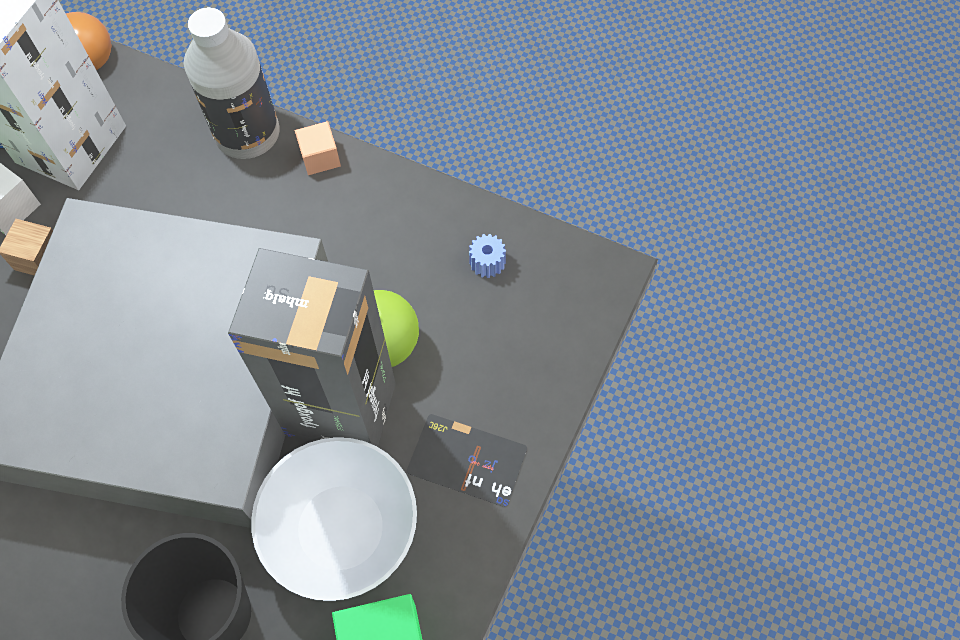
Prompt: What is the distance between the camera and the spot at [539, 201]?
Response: 1.858 metres

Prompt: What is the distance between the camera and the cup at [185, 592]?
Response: 0.807 metres

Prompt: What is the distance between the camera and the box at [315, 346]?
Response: 0.675 metres

